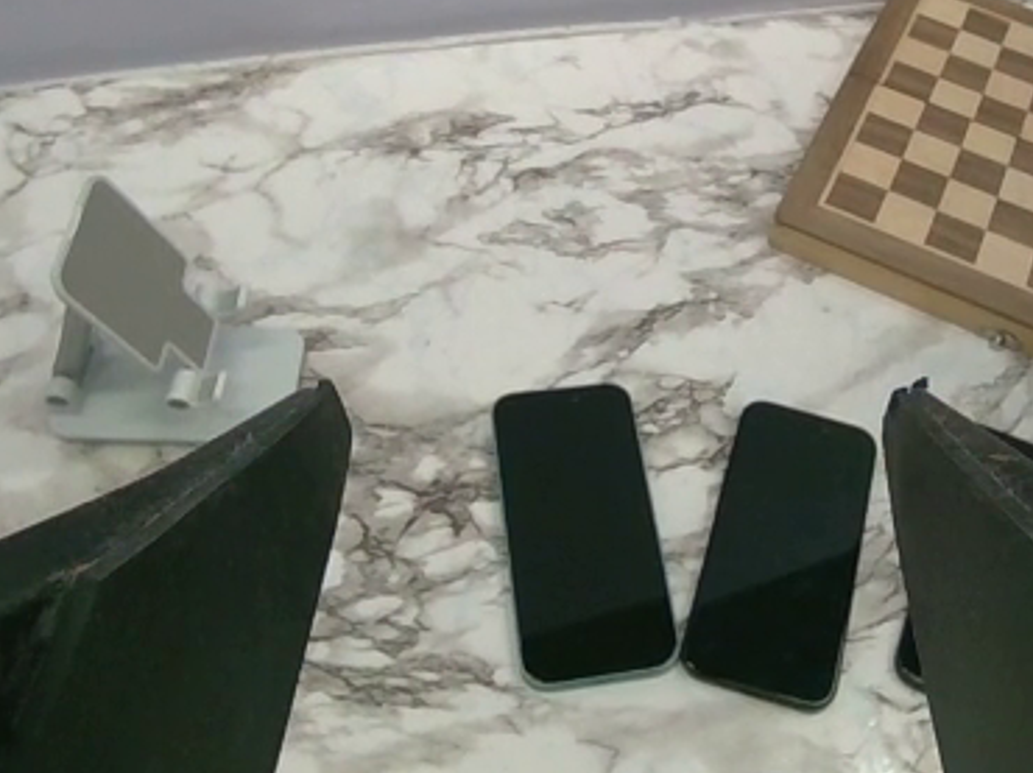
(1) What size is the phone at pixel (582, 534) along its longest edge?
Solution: ~0.144 meters.
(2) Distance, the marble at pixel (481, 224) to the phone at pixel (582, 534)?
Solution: ~0.203 meters.
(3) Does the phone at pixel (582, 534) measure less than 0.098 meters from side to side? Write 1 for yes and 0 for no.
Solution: 1
